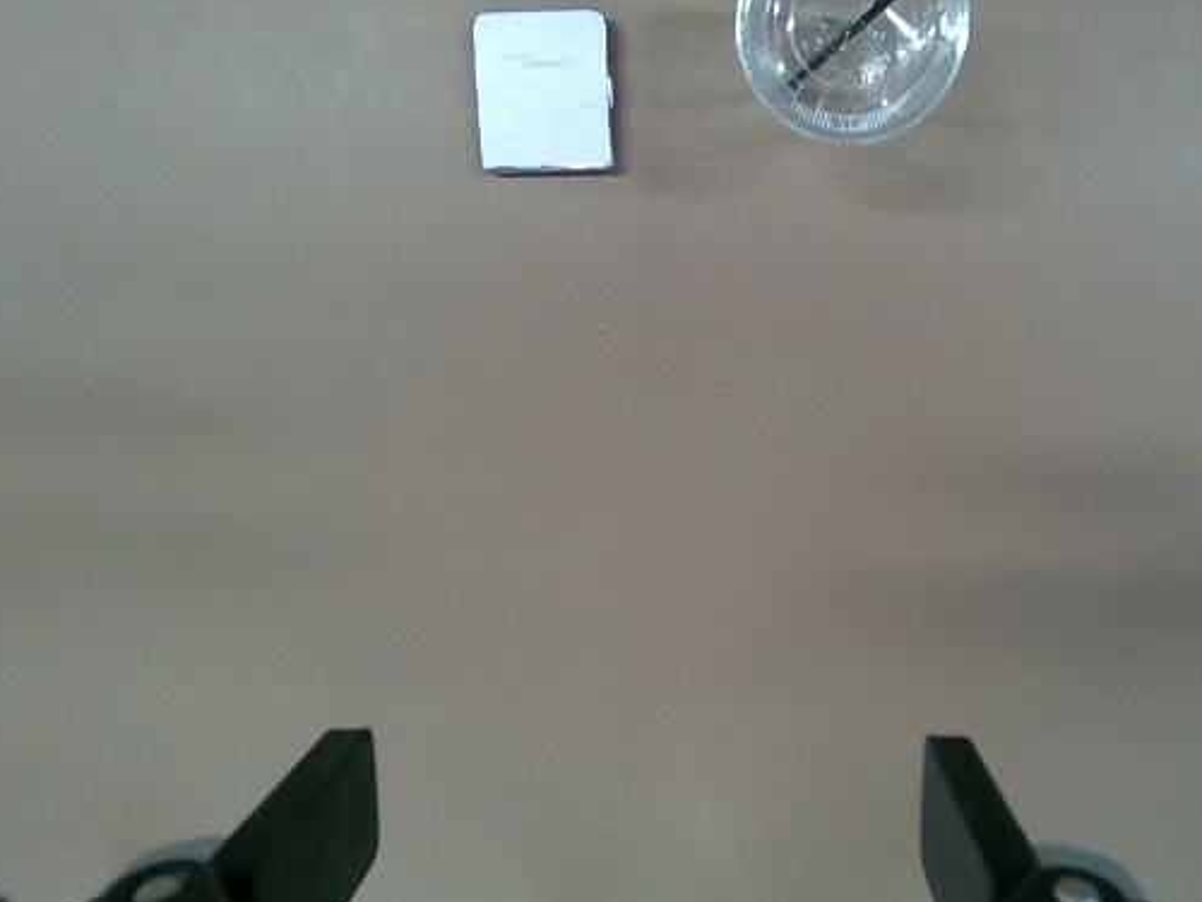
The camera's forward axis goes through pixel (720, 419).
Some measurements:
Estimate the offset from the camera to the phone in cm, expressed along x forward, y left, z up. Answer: 51.7, 9.9, 18.3
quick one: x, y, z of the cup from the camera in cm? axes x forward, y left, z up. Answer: 39.5, -5.7, 17.1
